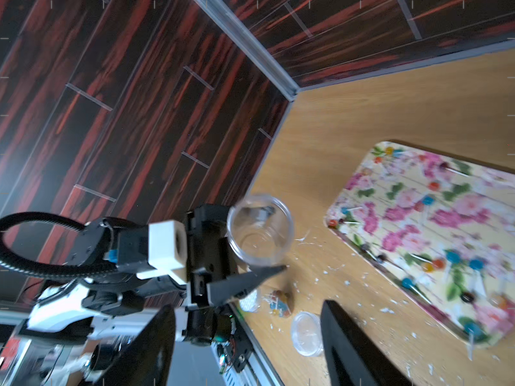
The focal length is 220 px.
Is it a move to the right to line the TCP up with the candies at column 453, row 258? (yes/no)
yes
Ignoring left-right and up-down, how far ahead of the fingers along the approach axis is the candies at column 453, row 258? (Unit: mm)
The forward distance from the fingertips along the gripper's pointing direction to the candies at column 453, row 258 is 181 mm.
